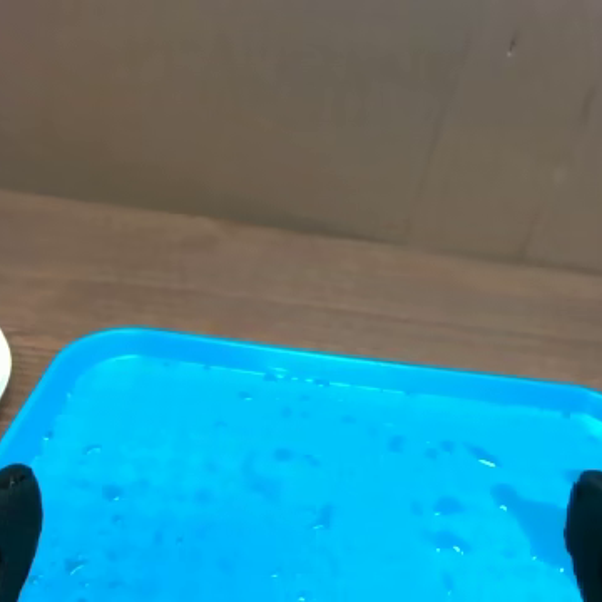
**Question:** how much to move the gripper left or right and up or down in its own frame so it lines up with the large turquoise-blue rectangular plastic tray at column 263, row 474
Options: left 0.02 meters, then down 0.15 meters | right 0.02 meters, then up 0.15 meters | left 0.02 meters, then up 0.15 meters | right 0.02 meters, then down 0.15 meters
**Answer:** left 0.02 meters, then down 0.15 meters

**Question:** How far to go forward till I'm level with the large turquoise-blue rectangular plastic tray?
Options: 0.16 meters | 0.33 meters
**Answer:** 0.16 meters

